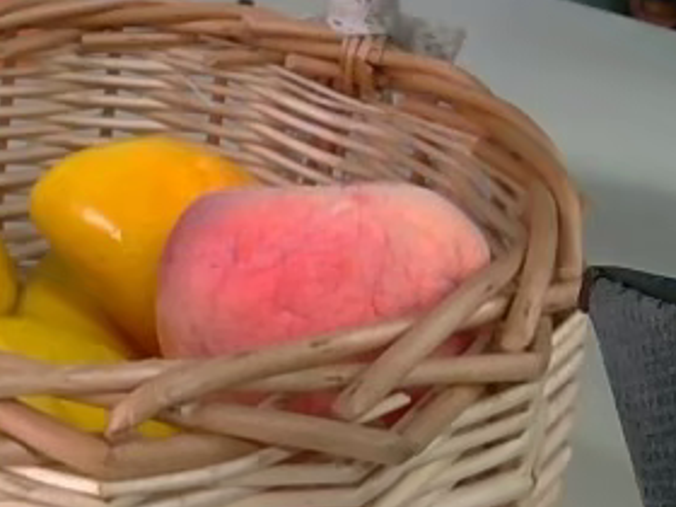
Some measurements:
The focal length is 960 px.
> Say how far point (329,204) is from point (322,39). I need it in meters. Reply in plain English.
Going straight from point (329,204) to point (322,39) covers 0.108m.
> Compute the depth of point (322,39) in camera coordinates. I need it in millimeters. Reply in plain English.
From the lens, point (322,39) is about 274mm away.
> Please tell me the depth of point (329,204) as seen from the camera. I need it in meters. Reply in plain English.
Point (329,204) appears at a camera distance of 0.180m.
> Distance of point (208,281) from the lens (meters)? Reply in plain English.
The estimated depth of point (208,281) from the camera is 0.174m.
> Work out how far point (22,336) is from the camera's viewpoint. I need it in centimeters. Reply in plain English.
The camera sees point (22,336) at a depth of 19.5cm.
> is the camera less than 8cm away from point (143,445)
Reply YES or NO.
NO.
